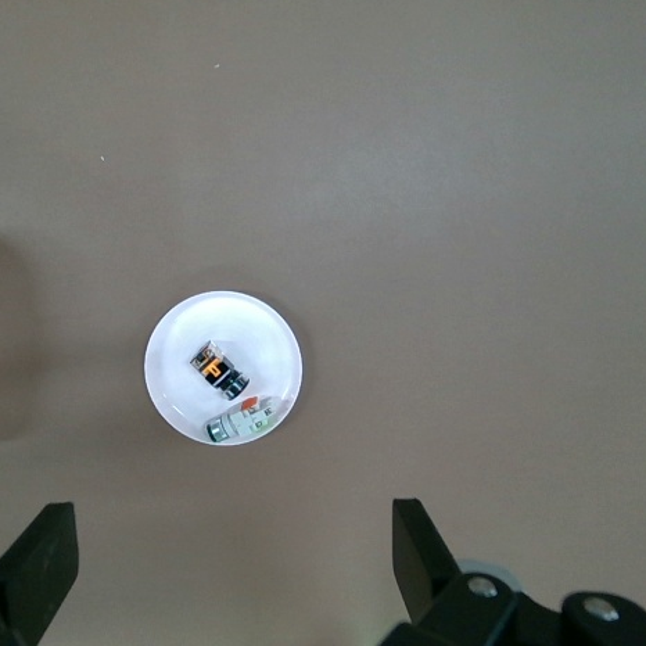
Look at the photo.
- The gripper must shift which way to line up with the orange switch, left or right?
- left
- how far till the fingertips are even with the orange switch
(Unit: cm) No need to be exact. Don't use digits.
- forty-four centimetres
